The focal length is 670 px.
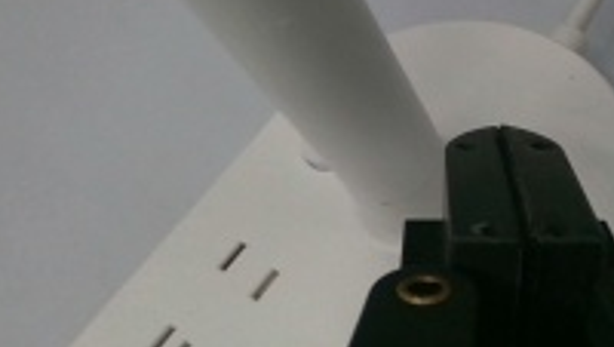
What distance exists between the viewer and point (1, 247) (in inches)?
9.89

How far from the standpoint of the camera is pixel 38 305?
23.0 cm

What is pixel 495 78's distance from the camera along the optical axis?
15.3cm

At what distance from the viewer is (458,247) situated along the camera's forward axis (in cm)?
7.6

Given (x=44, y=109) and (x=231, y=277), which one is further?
(x=44, y=109)

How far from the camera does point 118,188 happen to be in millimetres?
239

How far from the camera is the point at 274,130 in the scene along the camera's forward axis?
0.580 feet

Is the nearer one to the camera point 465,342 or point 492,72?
point 465,342

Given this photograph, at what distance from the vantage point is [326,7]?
0.309ft

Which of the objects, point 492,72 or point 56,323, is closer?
point 492,72

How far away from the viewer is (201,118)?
0.777 ft

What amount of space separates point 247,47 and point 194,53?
0.164 metres

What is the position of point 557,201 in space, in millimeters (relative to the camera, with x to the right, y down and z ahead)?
(31, 4, 80)

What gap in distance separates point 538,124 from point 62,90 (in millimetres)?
201

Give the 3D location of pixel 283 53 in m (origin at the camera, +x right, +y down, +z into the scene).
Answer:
(-0.003, -0.017, 0.097)

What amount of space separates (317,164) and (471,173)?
76 mm

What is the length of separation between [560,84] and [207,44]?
0.147 meters

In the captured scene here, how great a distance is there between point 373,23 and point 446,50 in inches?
2.52

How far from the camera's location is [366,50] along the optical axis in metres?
0.104

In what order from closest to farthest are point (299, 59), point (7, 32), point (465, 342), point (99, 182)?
point (465, 342) → point (299, 59) → point (99, 182) → point (7, 32)

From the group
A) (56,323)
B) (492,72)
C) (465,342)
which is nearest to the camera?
(465,342)

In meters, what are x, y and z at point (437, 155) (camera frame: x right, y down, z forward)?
(0.024, -0.003, 0.117)

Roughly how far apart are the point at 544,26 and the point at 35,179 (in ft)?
0.614
